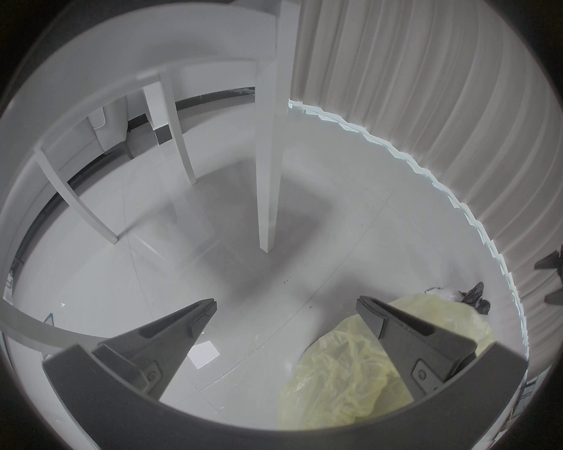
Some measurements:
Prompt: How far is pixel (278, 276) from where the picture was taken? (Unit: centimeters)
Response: That's 34.0 centimeters.

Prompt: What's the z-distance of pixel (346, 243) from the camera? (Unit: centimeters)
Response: Looks like 40.8 centimeters.

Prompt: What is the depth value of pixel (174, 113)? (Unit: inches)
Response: Its depth is about 11.2 inches.

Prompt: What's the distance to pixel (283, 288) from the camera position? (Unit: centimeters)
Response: The camera is 32.5 centimeters from pixel (283, 288).

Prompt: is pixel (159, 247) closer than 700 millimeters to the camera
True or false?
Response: True

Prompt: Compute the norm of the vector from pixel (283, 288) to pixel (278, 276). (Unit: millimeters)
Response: 31 millimeters or so.

